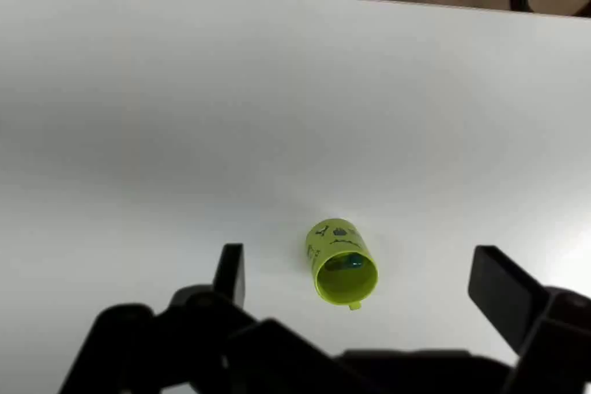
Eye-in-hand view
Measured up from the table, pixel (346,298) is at 9.3 centimetres.
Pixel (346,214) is 0.0 centimetres above the table.
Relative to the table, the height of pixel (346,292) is 8.3 centimetres.
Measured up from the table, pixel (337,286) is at 7.0 centimetres.
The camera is 54.5 centimetres above the table.
